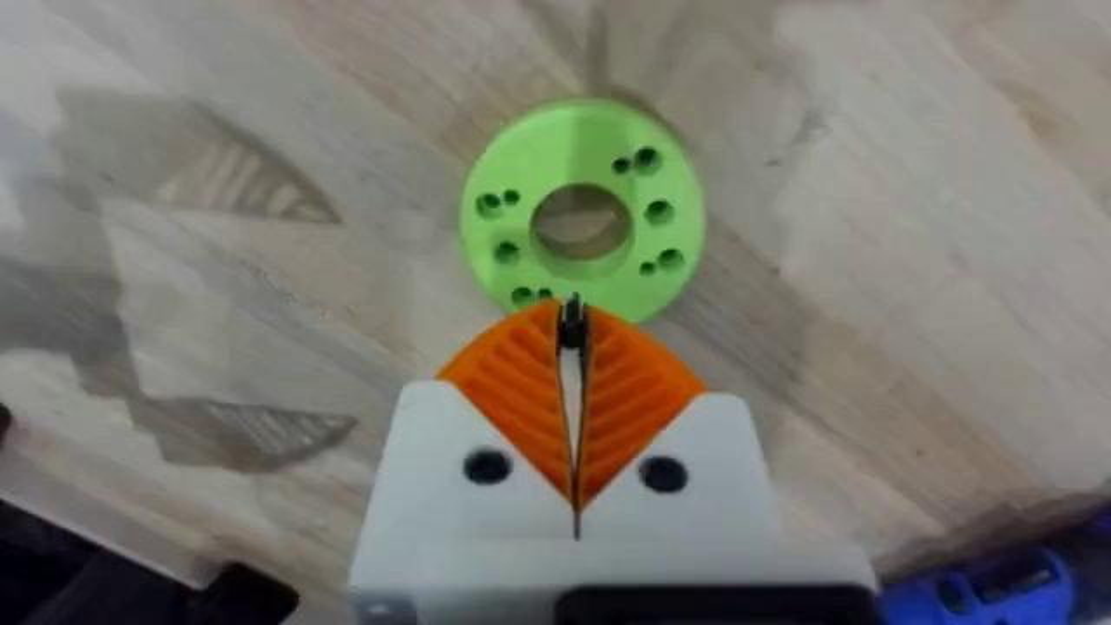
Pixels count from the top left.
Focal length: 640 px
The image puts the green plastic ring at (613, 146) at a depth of 0.211 m.
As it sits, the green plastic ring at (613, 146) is 0.023 m tall.
